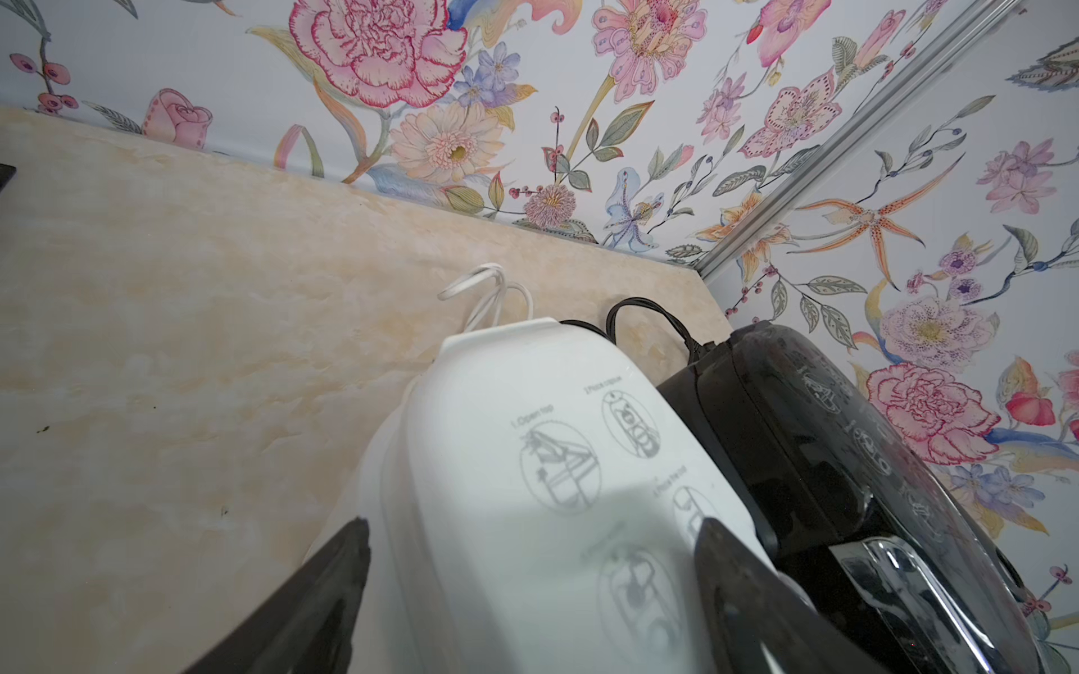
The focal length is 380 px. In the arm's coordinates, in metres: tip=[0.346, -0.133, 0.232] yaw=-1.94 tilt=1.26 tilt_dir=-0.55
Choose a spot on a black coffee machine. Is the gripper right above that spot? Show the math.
Black coffee machine: at (897, 567)
Going straight down, the gripper lands at: (534, 542)
Gap right in the image ≈ 0.176 m
Gap up in the image ≈ 0.011 m (measured parallel to the ground, though from here the point appears below the landing spot)
Image right, in the arm's axes = (cos(yaw), sin(yaw)) = (cos(-1.94), sin(-1.94)) = (-0.361, -0.933)
Image up, in the arm's axes = (-sin(yaw), cos(yaw)) = (0.933, -0.361)
Move = gap right × image right + gap up × image up = 0.176 × (-0.361, -0.933) + 0.011 × (0.933, -0.361) = (-0.053, -0.168) m
Goal = tip + move = (0.346, -0.133) + (-0.053, -0.168) = (0.293, -0.301) m
Distance to move = √((-0.053)² + (-0.168)²) = 0.176 m
Lined up (within 0.02 m)? 0.176 ≥ 0.02, so no
